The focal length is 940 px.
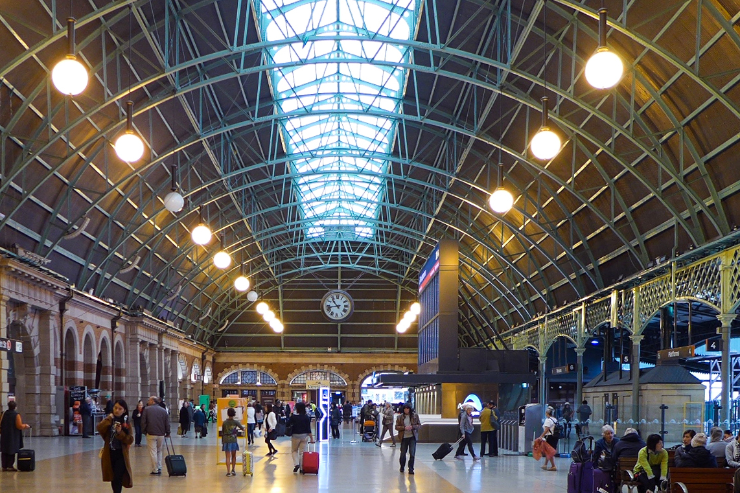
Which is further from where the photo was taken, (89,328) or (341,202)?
(341,202)

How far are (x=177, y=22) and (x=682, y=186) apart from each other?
14.8 meters

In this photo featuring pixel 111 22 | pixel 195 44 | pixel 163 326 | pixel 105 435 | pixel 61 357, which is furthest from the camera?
pixel 163 326

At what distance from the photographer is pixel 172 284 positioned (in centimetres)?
5483

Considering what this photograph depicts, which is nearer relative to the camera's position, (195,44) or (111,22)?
(111,22)

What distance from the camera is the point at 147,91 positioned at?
32.0m

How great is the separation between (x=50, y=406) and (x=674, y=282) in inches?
920

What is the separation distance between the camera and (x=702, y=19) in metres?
21.6

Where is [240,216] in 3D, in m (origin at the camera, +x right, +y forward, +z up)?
(-7.46, 53.68, 1.70)

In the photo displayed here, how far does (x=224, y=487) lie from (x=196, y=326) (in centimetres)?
5113

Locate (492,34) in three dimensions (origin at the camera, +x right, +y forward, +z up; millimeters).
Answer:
(3677, 28645, 6374)

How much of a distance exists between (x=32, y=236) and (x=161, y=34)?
10.6 meters

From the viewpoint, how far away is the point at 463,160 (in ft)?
129

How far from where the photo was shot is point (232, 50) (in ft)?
88.5

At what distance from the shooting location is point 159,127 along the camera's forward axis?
3526 cm

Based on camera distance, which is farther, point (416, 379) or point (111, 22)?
point (416, 379)

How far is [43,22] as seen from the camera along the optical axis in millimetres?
24894

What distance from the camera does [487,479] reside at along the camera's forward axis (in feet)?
68.9

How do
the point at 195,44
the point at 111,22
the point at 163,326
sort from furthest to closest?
the point at 163,326 > the point at 195,44 > the point at 111,22

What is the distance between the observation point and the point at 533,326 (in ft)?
169

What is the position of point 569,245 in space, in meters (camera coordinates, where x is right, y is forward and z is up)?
(8.26, 39.47, 0.01)

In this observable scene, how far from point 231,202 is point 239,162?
6409 mm

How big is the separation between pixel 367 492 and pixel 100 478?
580cm
